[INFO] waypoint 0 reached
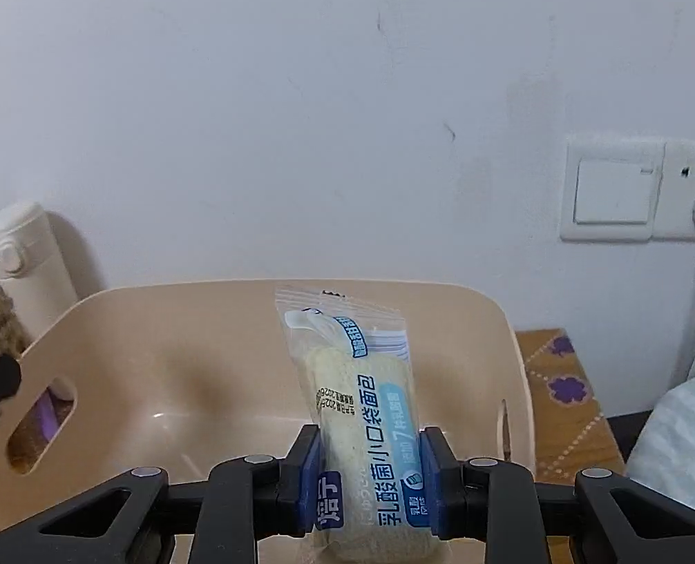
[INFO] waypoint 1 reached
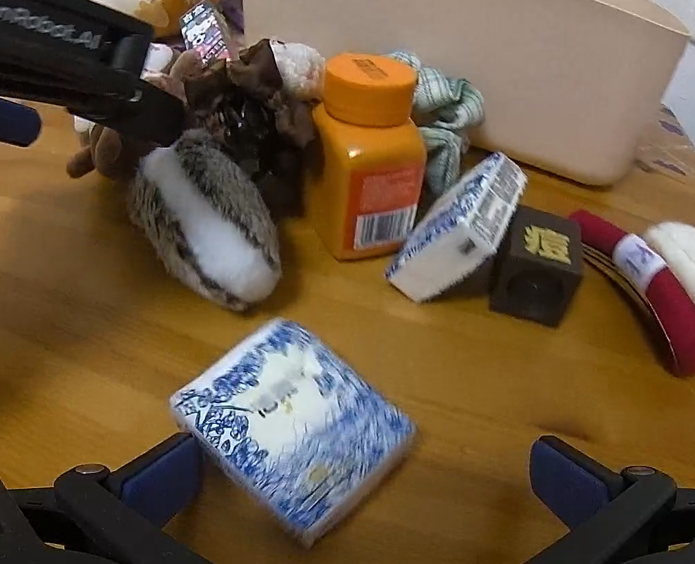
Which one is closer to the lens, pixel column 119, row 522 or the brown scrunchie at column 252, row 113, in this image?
Pixel column 119, row 522.
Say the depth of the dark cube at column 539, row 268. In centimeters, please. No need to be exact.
19 cm.
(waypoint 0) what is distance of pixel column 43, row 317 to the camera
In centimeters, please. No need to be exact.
38 cm.
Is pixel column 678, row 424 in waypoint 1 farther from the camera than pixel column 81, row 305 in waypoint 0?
No.
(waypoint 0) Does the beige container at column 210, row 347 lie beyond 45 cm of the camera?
No.
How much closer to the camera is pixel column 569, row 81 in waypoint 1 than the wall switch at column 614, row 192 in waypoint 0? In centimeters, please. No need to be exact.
12 cm.
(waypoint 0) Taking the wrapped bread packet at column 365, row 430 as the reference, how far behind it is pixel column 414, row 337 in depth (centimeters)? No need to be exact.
20 cm.
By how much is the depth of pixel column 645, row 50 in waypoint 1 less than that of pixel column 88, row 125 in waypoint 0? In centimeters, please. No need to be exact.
15 cm.
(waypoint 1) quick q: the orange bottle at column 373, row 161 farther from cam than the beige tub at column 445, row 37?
No.
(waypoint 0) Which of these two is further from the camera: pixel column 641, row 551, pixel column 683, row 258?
Pixel column 683, row 258.
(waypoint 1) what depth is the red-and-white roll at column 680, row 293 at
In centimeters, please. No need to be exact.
18 cm.
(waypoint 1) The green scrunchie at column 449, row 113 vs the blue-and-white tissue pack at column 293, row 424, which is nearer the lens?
The blue-and-white tissue pack.
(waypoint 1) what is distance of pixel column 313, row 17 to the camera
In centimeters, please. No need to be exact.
29 cm.
